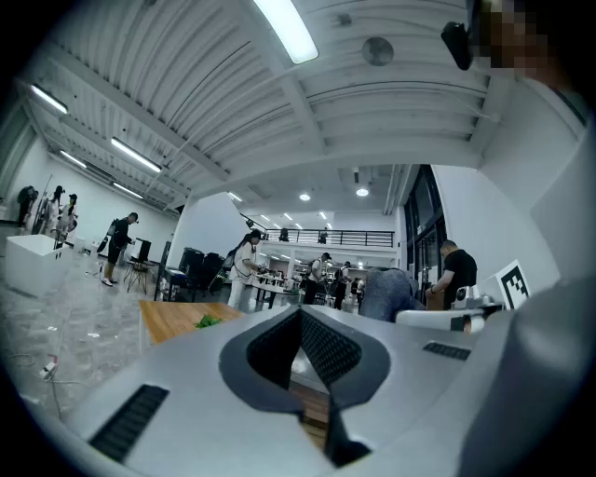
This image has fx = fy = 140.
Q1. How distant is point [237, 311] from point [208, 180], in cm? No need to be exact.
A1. roughly 292 centimetres

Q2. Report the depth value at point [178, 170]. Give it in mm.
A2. roughly 2456 millimetres

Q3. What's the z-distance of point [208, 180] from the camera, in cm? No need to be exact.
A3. roughly 281 centimetres

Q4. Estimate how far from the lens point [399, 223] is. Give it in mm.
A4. roughly 5357 millimetres

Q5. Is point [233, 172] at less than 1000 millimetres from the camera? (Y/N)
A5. N

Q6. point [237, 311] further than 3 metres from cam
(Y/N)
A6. N

